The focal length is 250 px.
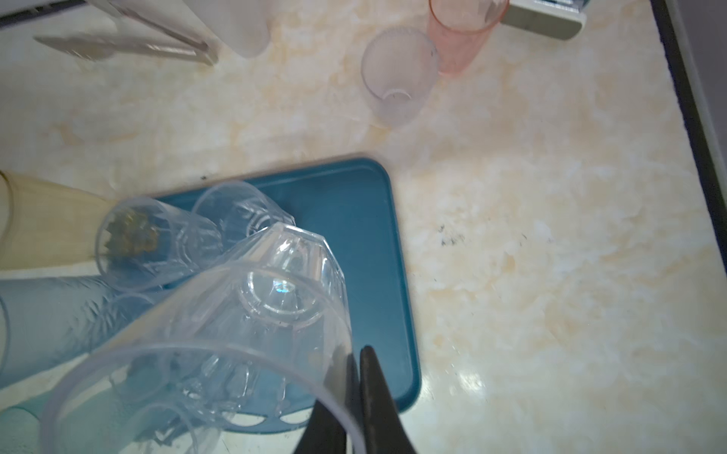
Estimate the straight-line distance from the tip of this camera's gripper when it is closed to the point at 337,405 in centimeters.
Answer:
2.9

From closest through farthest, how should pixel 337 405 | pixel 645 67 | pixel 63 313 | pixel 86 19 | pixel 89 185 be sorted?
pixel 337 405 → pixel 63 313 → pixel 645 67 → pixel 89 185 → pixel 86 19

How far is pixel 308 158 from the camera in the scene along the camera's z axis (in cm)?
33.3

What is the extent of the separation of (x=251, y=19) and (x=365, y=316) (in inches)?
13.91

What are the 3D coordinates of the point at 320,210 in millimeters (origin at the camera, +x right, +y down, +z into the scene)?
(-42, -11, 320)

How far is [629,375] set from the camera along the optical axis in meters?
0.263

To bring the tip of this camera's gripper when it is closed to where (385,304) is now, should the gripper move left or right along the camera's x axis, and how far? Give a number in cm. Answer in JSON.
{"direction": "right", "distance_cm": 3.5}

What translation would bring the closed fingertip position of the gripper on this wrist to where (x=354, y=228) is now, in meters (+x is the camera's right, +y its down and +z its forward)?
(0.000, -0.040, 0.217)

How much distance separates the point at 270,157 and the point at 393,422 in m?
0.327

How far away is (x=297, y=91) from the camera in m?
0.345

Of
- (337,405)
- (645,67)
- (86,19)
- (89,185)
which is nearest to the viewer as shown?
(337,405)

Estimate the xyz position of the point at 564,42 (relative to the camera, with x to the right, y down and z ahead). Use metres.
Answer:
(0.254, -0.199, 0.308)

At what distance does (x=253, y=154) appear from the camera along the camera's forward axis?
0.344 metres

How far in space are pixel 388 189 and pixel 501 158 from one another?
13.8cm

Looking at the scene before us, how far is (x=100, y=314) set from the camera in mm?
251

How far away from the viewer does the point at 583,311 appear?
0.901 ft

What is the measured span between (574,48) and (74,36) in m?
0.722

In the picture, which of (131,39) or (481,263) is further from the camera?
(131,39)

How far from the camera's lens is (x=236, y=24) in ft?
0.952

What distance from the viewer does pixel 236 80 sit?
359 millimetres

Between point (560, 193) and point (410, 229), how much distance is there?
6.82 inches

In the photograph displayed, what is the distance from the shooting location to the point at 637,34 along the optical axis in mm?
299

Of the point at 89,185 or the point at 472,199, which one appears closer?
the point at 472,199

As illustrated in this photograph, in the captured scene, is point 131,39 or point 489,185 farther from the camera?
point 131,39

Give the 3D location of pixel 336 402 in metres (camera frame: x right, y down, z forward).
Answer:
(-0.005, 0.046, 0.069)

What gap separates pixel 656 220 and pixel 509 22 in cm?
26.6

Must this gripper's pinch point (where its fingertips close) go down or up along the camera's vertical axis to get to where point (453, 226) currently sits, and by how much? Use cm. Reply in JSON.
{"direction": "up", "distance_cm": 4.4}
